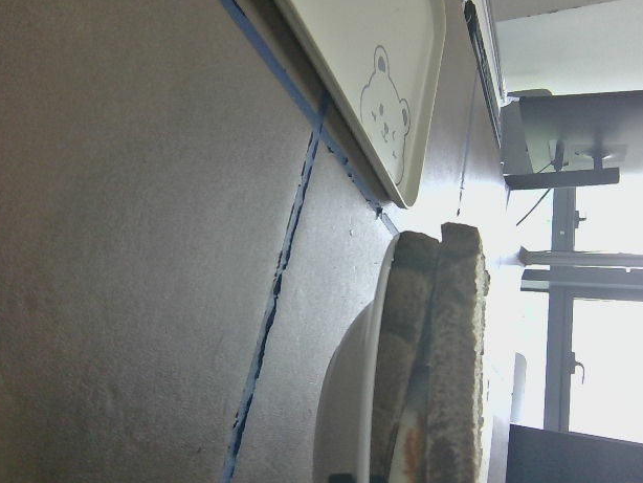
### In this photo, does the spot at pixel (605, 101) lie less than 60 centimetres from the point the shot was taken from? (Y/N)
N

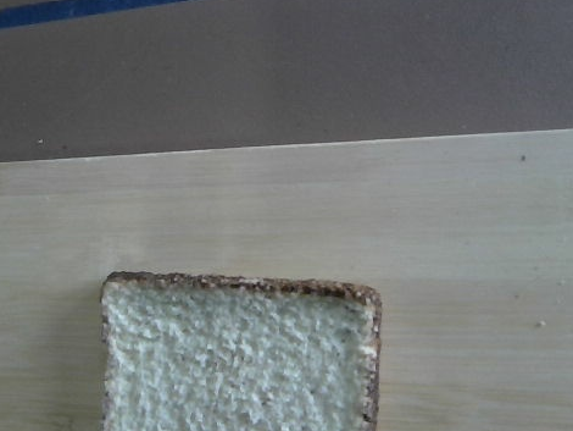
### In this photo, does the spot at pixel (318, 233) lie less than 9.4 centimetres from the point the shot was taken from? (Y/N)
N

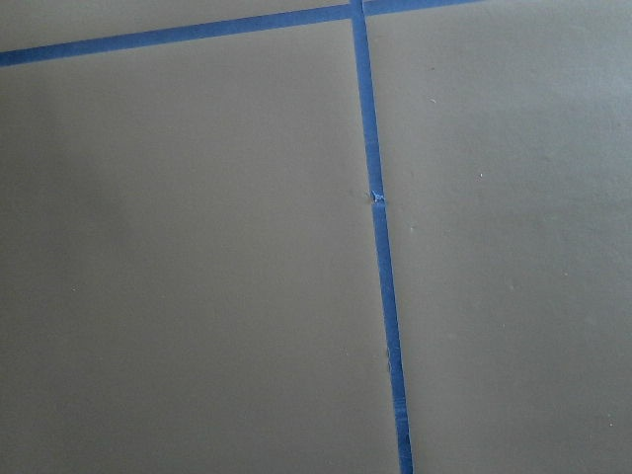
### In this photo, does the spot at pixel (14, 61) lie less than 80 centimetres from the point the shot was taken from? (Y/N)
Y

